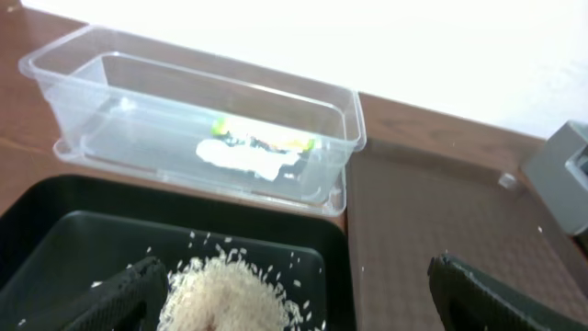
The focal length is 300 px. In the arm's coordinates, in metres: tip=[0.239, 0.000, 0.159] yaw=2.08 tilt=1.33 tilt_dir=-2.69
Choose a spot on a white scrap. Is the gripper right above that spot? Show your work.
White scrap: at (243, 156)
Where the gripper would land: below the picture
Error right in the picture ≈ -0.029 m
Error up in the picture ≈ 0.187 m
Picture right, in the arm's axes = (cos(yaw), sin(yaw)) = (cos(2.08), sin(2.08)) = (-0.487, 0.873)
Picture up, in the arm's axes = (-sin(yaw), cos(yaw)) = (-0.873, -0.487)
Move = error right × picture right + error up × picture up = -0.029 × (-0.487, 0.873) + 0.187 × (-0.873, -0.487) = (-0.149, -0.116) m
Target = tip + move = (0.239, 0.000) + (-0.149, -0.116) = (0.090, -0.116) m
Distance to move = √((-0.149)² + (-0.116)²) = 0.189 m
Lined up (within 0.02 m)? 0.189 ≥ 0.02, so no
